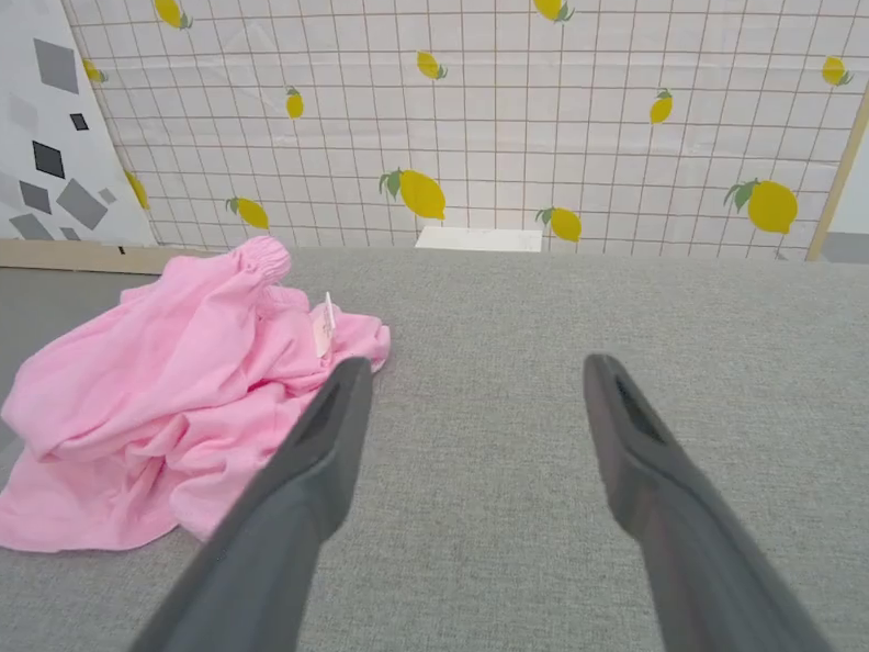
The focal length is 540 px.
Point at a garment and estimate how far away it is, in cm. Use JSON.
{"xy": [158, 400], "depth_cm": 22.4}
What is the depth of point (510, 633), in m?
0.203
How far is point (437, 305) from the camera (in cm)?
38.8
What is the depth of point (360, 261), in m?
0.461
